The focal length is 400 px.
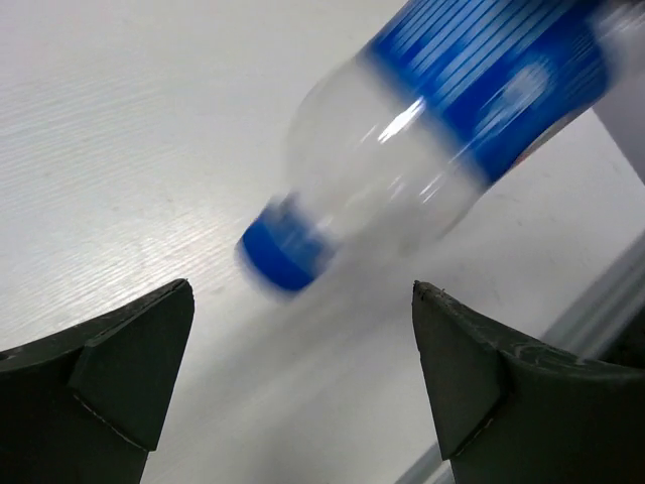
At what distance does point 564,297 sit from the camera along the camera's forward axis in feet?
1.392

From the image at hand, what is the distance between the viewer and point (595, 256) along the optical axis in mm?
455

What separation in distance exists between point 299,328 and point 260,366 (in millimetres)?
44

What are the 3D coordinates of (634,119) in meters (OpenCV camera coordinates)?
(0.442, -0.175, 0.542)

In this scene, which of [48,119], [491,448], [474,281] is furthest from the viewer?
[474,281]

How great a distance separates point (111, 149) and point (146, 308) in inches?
9.95

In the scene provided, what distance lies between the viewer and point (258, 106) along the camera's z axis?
0.366m

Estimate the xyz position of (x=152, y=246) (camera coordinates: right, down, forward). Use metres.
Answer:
(-0.126, 0.001, 0.306)

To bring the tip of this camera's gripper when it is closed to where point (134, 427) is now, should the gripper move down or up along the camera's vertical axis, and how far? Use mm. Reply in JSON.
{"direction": "down", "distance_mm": 30}

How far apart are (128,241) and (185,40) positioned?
194 millimetres

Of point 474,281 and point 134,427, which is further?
point 474,281

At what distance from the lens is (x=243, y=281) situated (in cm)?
32.1

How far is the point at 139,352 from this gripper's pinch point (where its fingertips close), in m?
0.062

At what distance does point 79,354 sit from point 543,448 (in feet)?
0.286

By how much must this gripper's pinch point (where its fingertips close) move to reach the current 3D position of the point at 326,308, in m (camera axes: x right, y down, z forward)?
(0.015, 0.036, 0.188)

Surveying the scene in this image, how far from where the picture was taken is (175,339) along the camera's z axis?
130 mm

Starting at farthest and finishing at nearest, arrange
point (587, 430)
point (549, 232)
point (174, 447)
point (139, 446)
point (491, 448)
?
point (549, 232) → point (174, 447) → point (139, 446) → point (491, 448) → point (587, 430)

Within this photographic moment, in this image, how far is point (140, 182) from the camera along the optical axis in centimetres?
31.4

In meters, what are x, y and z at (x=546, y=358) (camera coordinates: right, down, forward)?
(0.045, 0.022, 0.076)

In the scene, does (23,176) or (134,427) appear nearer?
(134,427)

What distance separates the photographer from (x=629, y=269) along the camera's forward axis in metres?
0.468

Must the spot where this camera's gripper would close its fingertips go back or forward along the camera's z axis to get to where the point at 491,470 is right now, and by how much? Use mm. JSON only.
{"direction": "back", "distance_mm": 65}

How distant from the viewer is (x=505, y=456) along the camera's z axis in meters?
0.078

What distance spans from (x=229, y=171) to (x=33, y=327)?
0.602ft

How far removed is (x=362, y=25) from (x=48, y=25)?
299 mm

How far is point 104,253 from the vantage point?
0.963 ft

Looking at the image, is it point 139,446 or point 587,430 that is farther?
point 139,446
